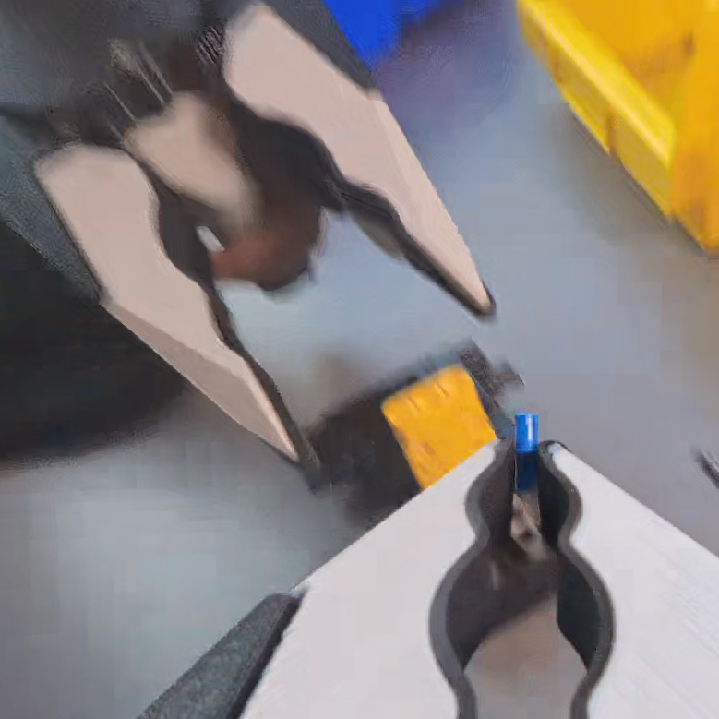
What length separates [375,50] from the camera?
0.579 metres

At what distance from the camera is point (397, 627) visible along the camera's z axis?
0.283 feet

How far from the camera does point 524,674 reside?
206 millimetres

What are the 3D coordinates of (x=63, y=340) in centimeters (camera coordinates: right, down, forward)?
(-13.0, 0.0, 39.7)

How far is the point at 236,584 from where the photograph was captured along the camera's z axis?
275 millimetres

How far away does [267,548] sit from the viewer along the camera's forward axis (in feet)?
0.929

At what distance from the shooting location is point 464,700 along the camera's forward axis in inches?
2.92

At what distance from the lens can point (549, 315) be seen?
32.5 cm

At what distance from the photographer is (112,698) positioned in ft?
0.846

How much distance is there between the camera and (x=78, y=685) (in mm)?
267
